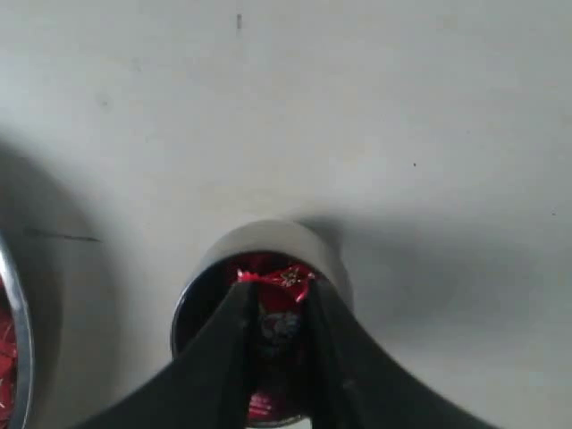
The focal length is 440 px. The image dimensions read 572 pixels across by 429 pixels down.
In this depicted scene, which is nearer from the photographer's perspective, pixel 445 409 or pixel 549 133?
pixel 445 409

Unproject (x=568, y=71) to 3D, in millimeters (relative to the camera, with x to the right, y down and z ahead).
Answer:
(140, -61, 218)

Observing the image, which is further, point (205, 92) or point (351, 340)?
point (205, 92)

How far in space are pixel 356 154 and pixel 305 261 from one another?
0.274 ft

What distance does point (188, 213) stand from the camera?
0.774 feet

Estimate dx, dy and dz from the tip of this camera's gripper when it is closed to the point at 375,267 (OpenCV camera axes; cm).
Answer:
(4.9, 0.6, 11.1)

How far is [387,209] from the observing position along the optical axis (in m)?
0.228

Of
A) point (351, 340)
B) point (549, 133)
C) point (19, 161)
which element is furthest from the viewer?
point (19, 161)

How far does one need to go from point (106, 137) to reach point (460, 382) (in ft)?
0.746

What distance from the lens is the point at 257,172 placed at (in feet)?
0.759

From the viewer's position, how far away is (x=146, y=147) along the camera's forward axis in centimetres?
23.5

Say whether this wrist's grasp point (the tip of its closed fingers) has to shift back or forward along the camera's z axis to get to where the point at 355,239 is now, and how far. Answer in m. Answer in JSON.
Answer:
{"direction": "forward", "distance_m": 0.111}

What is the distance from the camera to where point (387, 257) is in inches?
9.08

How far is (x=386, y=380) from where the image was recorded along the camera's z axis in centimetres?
7.3

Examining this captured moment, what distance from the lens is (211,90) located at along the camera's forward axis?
230 mm

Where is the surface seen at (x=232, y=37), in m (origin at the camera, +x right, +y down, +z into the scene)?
(-0.026, -0.081, 0.227)

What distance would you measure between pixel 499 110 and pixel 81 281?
0.237 m

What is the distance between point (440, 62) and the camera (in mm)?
221

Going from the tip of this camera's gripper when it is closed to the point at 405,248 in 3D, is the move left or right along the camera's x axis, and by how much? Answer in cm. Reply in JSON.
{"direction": "right", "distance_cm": 6.4}

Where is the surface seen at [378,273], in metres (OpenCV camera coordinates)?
(0.050, 0.040, 0.232)

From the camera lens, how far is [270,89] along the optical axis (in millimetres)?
227

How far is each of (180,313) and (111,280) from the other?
0.096 metres

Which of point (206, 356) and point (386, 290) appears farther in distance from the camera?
point (386, 290)

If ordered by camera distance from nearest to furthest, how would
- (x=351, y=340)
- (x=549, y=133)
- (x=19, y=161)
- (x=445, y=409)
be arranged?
(x=445, y=409), (x=351, y=340), (x=549, y=133), (x=19, y=161)

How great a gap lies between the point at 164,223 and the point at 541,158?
19.6cm

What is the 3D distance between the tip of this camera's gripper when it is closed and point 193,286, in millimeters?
53

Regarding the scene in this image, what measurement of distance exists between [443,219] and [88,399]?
0.218 m
